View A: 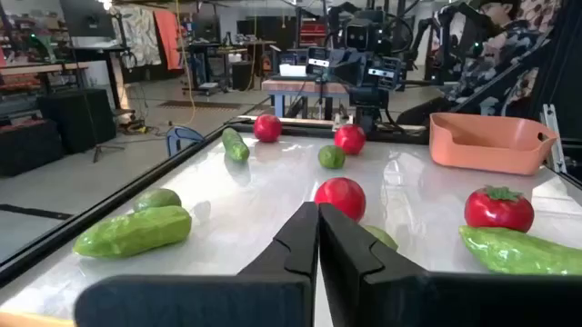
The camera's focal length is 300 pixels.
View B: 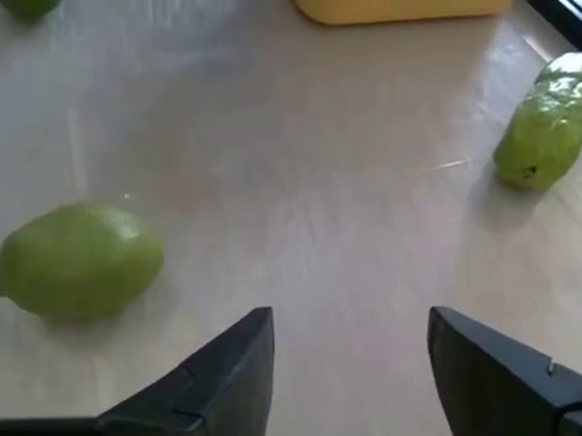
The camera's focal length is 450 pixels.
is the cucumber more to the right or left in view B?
right
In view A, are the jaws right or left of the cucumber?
right
